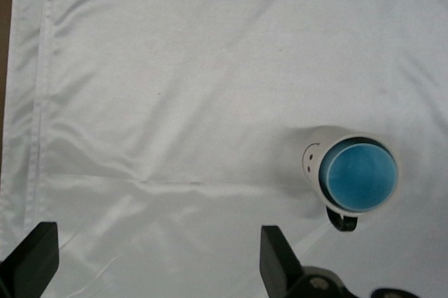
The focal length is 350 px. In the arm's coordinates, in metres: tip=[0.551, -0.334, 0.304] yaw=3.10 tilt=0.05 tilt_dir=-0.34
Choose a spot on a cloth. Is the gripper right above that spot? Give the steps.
Cloth: pixel (185, 37)
Going straight down, the gripper lands at: (184, 139)
Error right in the picture ≈ 0.003 m
Error up in the picture ≈ 0.136 m
Picture right, in the arm's axes = (cos(yaw), sin(yaw)) = (cos(3.10), sin(3.10)) = (-0.999, 0.042)
Picture up, in the arm's axes = (-sin(yaw), cos(yaw)) = (-0.042, -0.999)
Move = error right * picture right + error up * picture up = 0.003 * (-0.999, 0.042) + 0.136 * (-0.042, -0.999) = (-0.009, -0.136) m
Goal = tip + move = (0.551, -0.334) + (-0.009, -0.136) = (0.542, -0.470) m
Distance to move = sqrt((-0.009)^2 + (-0.136)^2) = 0.136 m
Lined up (within 0.02 m)? 0.136 >= 0.02, so no
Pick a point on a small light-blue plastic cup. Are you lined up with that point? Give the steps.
Small light-blue plastic cup: pixel (358, 169)
Going straight down, the gripper lands at: (184, 139)
Error right in the picture ≈ 0.192 m
Error up in the picture ≈ -0.022 m
Picture right, in the arm's axes = (cos(yaw), sin(yaw)) = (cos(3.10), sin(3.10)) = (-0.999, 0.042)
Picture up, in the arm's axes = (-sin(yaw), cos(yaw)) = (-0.042, -0.999)
Move = error right * picture right + error up * picture up = 0.192 * (-0.999, 0.042) + (-0.022) * (-0.042, -0.999) = (-0.191, 0.030) m
Goal = tip + move = (0.551, -0.334) + (-0.191, 0.030) = (0.360, -0.304) m
Distance to move = sqrt((-0.191)^2 + 0.030^2) = 0.193 m
Lined up (within 0.02 m)? 0.193 >= 0.02, so no
